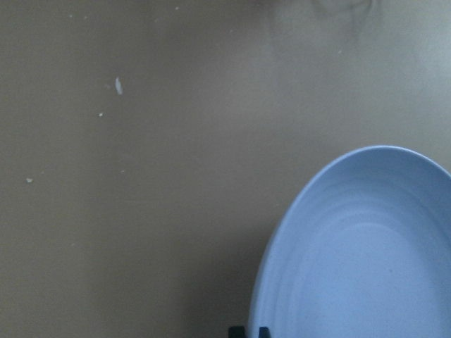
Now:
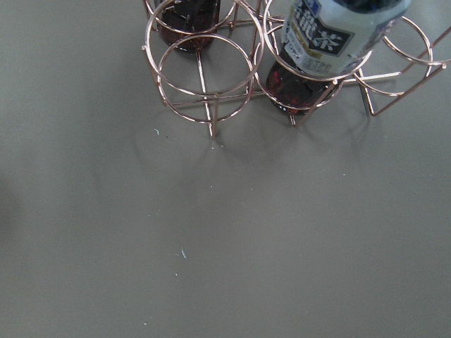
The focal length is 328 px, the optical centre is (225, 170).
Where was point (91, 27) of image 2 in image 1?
out of view
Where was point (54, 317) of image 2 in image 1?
out of view
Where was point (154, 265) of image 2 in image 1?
[63, 93]
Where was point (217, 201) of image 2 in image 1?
[180, 32]
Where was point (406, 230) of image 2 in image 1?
[395, 135]
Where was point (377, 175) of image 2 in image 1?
[372, 66]
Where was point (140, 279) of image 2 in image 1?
[33, 109]
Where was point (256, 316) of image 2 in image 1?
[214, 201]
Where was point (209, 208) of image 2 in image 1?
[167, 38]
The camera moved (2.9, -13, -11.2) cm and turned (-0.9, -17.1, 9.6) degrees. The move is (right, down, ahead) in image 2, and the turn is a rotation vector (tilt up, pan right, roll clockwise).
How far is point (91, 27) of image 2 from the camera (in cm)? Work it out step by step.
Match in image 1: out of view, so can't triangulate
Depth ≈ 36.4 cm
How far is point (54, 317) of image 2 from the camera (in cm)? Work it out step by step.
Match in image 1: out of view, so can't triangulate
Depth ≈ 30.9 cm
